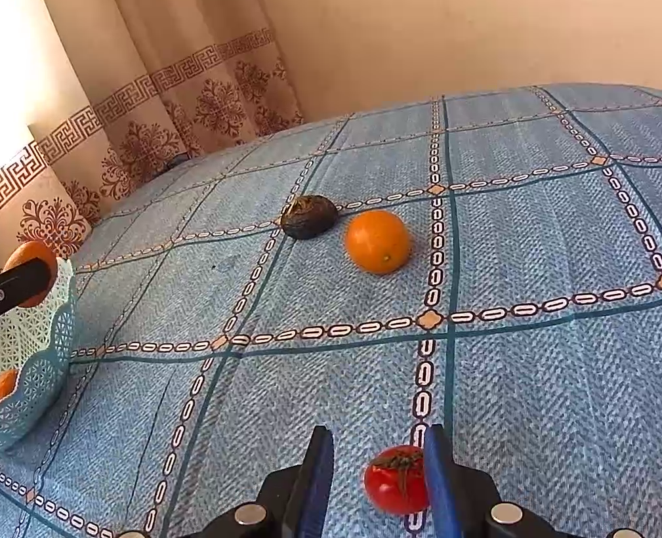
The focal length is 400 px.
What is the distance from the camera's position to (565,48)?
825mm

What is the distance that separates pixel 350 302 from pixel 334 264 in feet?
0.147

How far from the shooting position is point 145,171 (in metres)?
0.724

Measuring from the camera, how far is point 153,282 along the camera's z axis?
0.331m

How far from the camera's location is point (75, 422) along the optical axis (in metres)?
0.226

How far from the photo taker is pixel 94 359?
27.6cm

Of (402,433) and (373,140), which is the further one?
(373,140)

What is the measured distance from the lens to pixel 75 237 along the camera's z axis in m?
0.532

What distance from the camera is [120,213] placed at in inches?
21.00

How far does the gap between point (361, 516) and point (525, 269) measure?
14.7 cm

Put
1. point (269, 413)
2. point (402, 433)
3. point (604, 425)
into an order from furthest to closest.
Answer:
point (269, 413) > point (402, 433) > point (604, 425)

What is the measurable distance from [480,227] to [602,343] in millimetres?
113

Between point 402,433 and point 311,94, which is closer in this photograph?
point 402,433

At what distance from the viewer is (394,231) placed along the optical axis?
0.224 m

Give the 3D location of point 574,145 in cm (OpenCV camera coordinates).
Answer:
(18.8, -10.7, 27.2)

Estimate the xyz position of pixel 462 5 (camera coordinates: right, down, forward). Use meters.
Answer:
(0.310, -0.707, 0.856)

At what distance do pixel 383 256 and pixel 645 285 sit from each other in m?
0.142

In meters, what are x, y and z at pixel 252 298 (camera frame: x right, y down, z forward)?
(-0.052, 0.018, 0.264)

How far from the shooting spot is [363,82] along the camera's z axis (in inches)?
42.41

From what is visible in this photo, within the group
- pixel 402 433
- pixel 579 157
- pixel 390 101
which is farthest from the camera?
pixel 390 101

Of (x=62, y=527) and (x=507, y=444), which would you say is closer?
(x=507, y=444)

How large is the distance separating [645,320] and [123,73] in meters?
0.798

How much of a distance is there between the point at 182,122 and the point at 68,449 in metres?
0.702
